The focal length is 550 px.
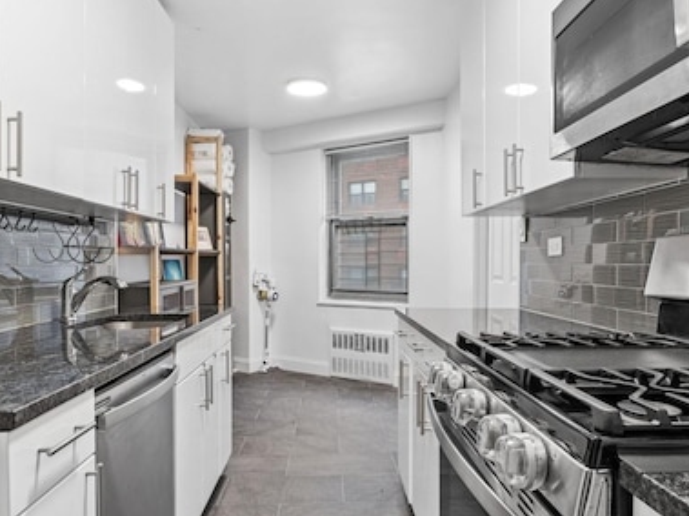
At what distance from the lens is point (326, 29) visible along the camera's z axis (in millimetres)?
3279

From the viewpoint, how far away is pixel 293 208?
5615 millimetres

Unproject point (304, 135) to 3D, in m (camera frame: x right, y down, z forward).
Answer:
(-0.40, -1.19, 5.44)

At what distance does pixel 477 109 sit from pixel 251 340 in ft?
12.0

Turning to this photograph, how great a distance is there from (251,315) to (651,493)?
504 cm

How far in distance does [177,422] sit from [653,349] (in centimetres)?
150

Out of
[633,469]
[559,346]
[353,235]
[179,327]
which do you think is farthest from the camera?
[353,235]

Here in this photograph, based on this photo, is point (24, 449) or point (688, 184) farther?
point (688, 184)

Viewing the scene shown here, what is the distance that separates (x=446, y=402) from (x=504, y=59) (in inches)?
53.9

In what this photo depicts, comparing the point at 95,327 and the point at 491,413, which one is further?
the point at 95,327

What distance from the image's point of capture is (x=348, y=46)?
3533 millimetres

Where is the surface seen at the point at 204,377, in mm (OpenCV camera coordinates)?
(-599, 510, 2326)

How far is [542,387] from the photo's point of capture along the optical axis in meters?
0.91

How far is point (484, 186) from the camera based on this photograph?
7.72ft

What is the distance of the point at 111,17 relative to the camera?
2.07m

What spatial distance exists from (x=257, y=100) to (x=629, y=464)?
4.44 metres

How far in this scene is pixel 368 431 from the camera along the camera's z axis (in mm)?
3681

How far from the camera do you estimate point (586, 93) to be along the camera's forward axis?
1340mm

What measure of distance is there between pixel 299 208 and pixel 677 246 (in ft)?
14.4

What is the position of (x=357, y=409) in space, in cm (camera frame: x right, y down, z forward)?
(9, 117, 420)

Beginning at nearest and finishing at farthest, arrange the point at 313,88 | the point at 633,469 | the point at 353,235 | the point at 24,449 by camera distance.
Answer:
the point at 633,469
the point at 24,449
the point at 313,88
the point at 353,235

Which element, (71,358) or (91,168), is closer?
(71,358)

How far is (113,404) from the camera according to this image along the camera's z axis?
54.0 inches
